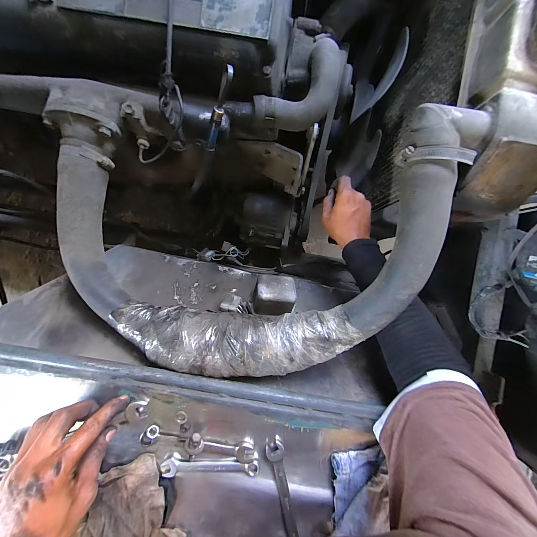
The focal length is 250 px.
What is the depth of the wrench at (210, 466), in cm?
32.2
